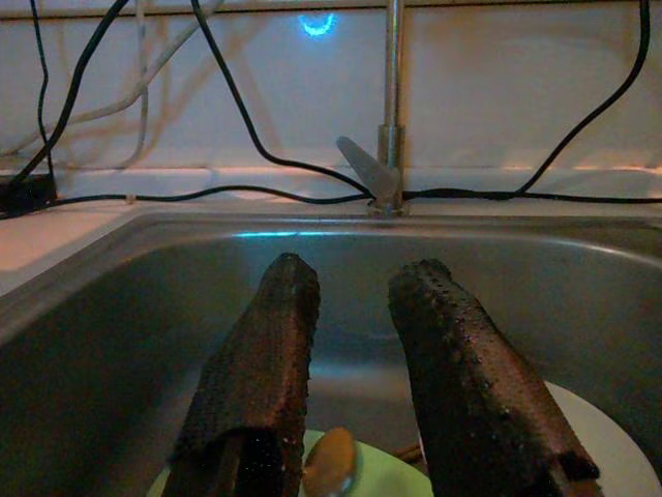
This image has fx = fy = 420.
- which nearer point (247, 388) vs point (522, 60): point (247, 388)
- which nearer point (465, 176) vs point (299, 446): point (299, 446)
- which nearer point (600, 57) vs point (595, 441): point (595, 441)
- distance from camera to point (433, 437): 2.8 inches
